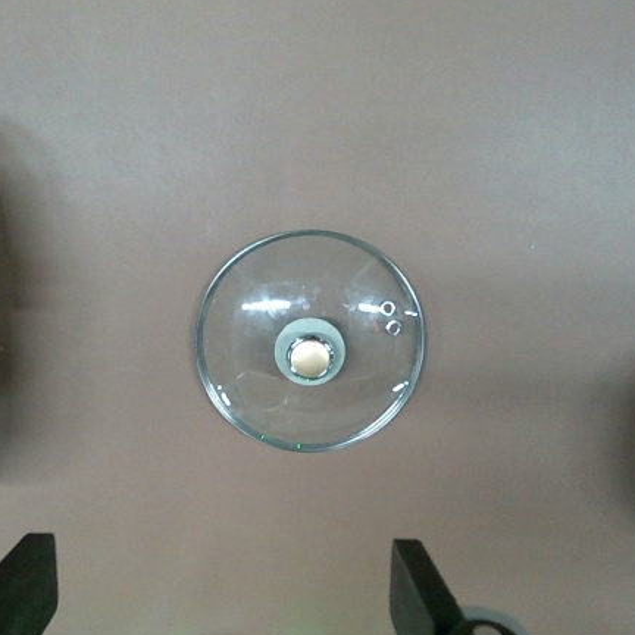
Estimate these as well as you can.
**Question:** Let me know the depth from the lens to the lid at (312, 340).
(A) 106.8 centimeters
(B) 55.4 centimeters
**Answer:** B

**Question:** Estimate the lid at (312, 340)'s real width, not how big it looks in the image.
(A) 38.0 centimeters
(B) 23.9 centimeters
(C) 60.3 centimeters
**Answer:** B

